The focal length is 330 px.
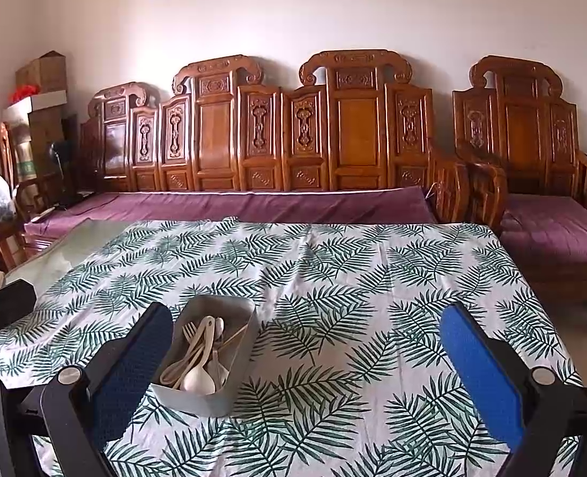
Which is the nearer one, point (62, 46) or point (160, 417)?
point (160, 417)

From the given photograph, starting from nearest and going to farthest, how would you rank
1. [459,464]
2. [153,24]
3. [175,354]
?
1. [459,464]
2. [175,354]
3. [153,24]

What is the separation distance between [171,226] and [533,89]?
64.89 inches

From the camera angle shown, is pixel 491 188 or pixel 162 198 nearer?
pixel 491 188

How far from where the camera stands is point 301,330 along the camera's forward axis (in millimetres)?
537

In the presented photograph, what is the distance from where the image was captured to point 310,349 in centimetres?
49.5

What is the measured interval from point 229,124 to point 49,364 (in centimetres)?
135.6

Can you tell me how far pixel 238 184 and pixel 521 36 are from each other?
5.280ft

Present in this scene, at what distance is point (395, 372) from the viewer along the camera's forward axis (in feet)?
1.422

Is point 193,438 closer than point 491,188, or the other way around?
point 193,438

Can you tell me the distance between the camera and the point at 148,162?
5.560 feet

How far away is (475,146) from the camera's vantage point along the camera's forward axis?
4.232 feet

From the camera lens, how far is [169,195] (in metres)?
1.599

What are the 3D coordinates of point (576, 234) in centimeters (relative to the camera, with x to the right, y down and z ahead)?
(99.1, 0.9, 84.5)

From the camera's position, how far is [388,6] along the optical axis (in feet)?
3.925

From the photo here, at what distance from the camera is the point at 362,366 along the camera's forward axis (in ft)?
1.483

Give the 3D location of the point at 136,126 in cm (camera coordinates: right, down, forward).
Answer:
(-91.5, -63.0, 167.6)

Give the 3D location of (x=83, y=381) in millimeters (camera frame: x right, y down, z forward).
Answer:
(-57, 40, 70)

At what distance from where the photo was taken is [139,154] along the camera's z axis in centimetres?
170.2

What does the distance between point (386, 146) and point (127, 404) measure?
145.9 cm

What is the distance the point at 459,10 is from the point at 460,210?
3.382 ft

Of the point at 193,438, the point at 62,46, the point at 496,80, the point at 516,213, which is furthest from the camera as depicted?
the point at 62,46

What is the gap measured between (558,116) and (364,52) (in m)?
1.009
